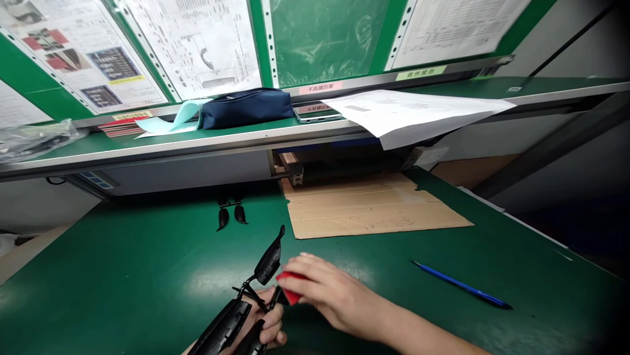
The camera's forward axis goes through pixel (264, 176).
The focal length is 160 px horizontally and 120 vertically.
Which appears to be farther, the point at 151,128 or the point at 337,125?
the point at 151,128

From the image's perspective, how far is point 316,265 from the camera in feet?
0.803

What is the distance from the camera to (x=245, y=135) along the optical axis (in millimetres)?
306

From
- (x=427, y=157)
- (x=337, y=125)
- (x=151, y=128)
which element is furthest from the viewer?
(x=427, y=157)

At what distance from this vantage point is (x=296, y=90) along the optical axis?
0.394 meters

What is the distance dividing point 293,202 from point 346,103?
43.4 cm

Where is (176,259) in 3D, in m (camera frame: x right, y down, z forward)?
(-0.269, 0.338, 0.475)

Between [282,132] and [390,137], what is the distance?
19.2 cm

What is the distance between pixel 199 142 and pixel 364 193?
0.594 meters

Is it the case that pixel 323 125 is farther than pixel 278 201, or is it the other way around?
pixel 278 201

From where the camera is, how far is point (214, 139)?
312mm

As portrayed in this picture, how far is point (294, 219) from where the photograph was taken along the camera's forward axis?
0.526 m

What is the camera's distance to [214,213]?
24.03 inches

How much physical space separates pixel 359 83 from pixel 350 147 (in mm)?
321

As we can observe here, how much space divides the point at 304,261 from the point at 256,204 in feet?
1.228

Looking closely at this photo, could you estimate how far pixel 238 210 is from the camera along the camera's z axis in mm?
598

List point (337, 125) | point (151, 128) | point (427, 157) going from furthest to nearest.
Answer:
point (427, 157), point (151, 128), point (337, 125)

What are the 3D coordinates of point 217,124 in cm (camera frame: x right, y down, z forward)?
(-9.7, -14.2, 32.5)

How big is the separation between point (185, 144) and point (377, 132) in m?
0.344

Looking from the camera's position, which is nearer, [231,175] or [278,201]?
[278,201]

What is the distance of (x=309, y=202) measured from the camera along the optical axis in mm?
577

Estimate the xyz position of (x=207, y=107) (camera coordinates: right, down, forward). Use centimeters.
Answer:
(-11.0, -17.6, 30.0)

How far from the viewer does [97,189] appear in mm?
749
